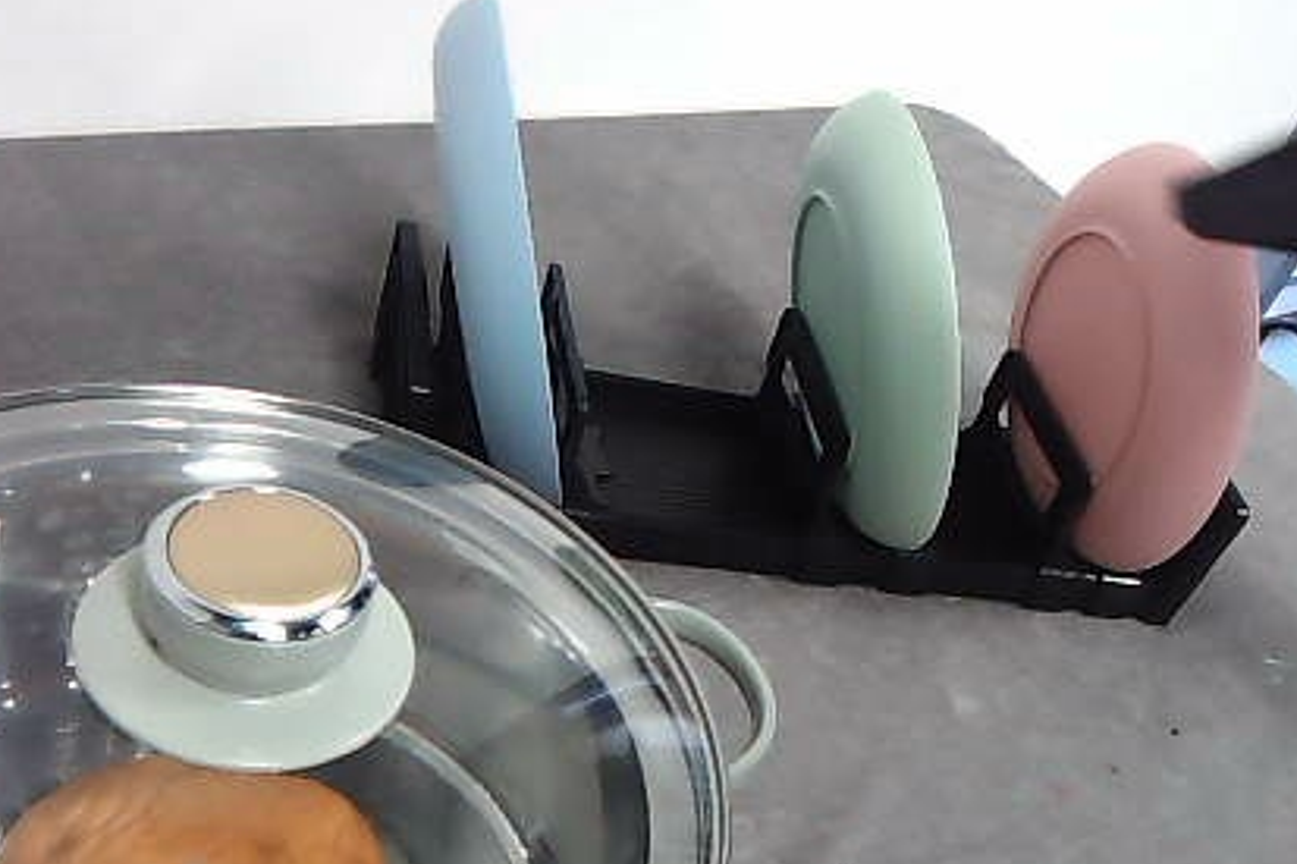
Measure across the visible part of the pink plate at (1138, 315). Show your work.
Actual span ~ 17.6 cm
Opposite edges: (1093, 175), (1202, 523)
Apparent span = sqrt((1202 - 1093)**2 + (523 - 175)**2) = 365 px
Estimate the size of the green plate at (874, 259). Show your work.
Actual span ~ 19.6 cm
Opposite edges: (852, 101), (902, 547)
Apparent span = sqrt((902 - 852)**2 + (547 - 101)**2) = 449 px
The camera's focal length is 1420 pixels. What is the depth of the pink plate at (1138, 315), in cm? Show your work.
Distance from the camera = focal length * actual span / apparent span = 1420 * 17.6 / 365 = 68.5 cm
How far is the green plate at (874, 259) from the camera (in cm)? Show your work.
Distance from the camera = focal length * actual span / apparent span = 1420 * 19.6 / 449 = 62.0 cm
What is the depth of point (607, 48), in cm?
91.6
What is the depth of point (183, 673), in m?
0.298
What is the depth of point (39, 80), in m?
0.702
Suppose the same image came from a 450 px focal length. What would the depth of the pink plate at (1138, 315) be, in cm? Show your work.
Distance from the camera = focal length * actual span / apparent span = 450 * 17.6 / 365 = 21.7 cm
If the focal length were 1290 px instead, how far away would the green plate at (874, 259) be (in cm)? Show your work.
Distance from the camera = focal length * actual span / apparent span = 1290 * 19.6 / 449 = 56.3 cm
